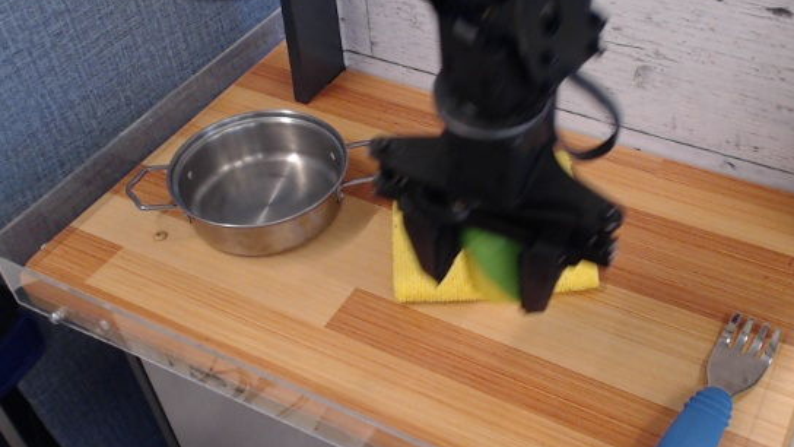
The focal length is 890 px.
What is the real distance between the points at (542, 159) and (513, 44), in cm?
8.0
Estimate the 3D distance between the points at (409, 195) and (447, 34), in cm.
8.8
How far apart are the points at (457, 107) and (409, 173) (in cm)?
5.2
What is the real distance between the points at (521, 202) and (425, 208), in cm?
4.4
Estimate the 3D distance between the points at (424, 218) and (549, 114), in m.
0.064
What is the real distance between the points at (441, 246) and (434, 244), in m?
0.011
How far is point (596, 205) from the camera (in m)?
0.331
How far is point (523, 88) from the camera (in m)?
0.292
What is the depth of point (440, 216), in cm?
36.4
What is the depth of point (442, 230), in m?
0.376
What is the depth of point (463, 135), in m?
0.297
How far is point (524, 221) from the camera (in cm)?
35.0
